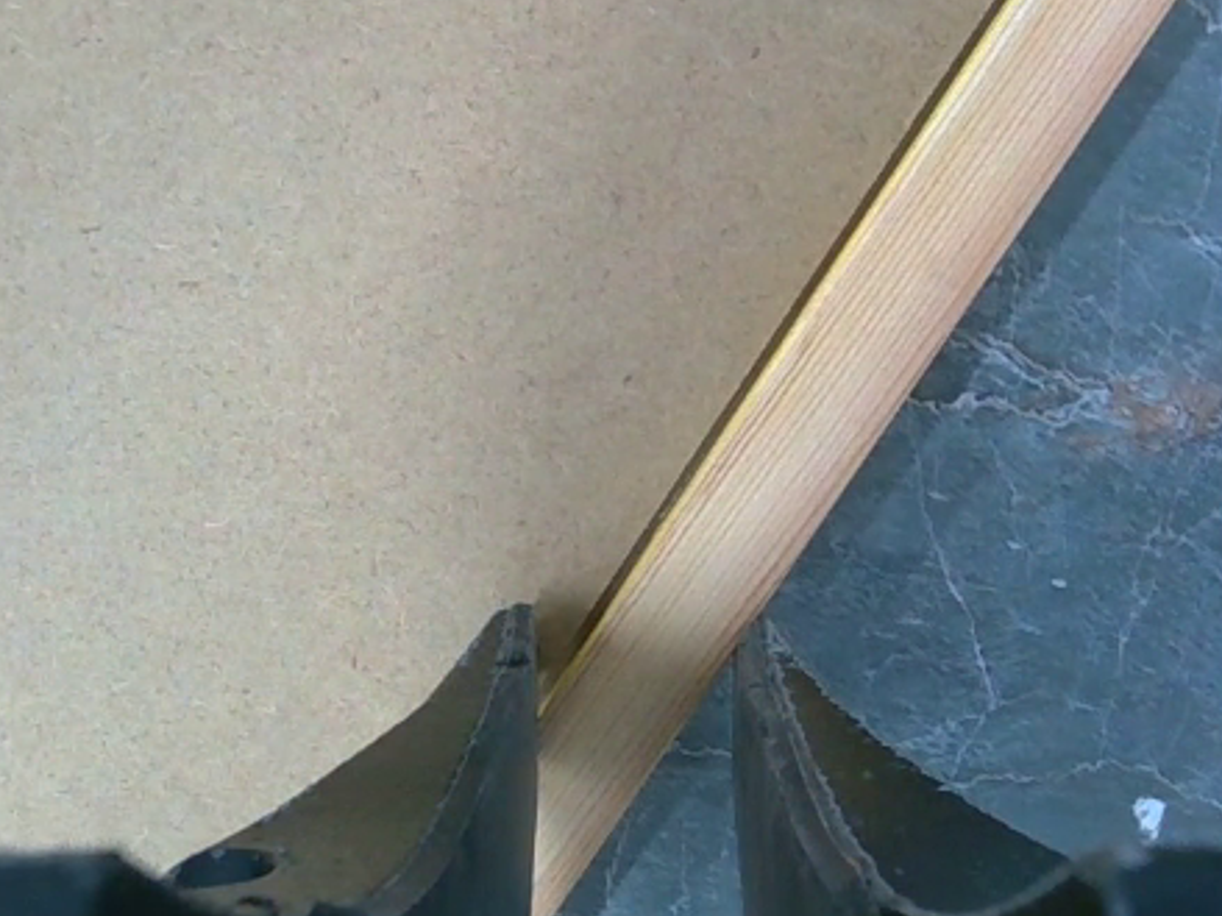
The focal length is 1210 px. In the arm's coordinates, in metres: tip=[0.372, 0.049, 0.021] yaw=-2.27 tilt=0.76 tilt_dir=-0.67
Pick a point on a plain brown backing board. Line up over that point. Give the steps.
Plain brown backing board: pixel (160, 218)
Going straight down, the gripper lands at: (642, 632)
Offset right in the picture ≈ -0.059 m
Offset up in the picture ≈ 0.052 m
Picture right, in the arm's axes = (cos(yaw), sin(yaw)) = (cos(-2.27), sin(-2.27)) = (-0.644, -0.765)
Picture up, in the arm's axes = (-sin(yaw), cos(yaw)) = (0.765, -0.644)
Move = offset right × picture right + offset up × picture up = -0.059 × (-0.644, -0.765) + 0.052 × (0.765, -0.644) = (0.078, 0.012) m
Target = tip + move = (0.372, 0.049) + (0.078, 0.012) = (0.450, 0.061) m
Length of the move = √(0.078² + 0.012²) = 0.079 m
Lined up before the move (within 0.02 m)? 0.079 ≥ 0.02, so no
